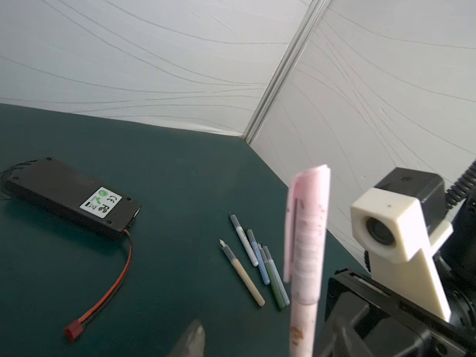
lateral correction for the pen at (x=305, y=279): right
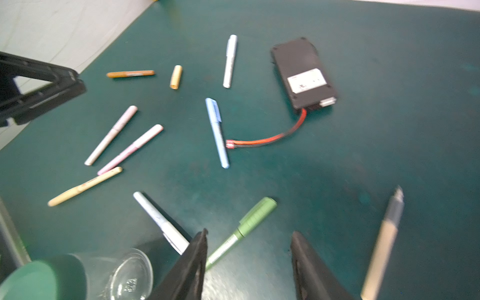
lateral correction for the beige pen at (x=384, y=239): right
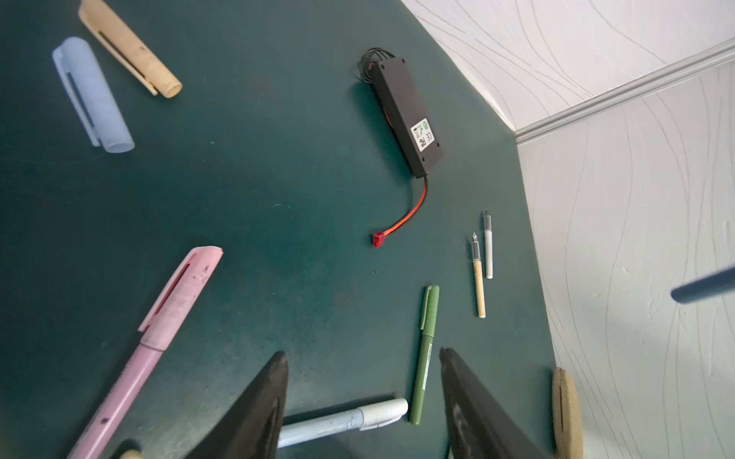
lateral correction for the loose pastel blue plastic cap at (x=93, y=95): left
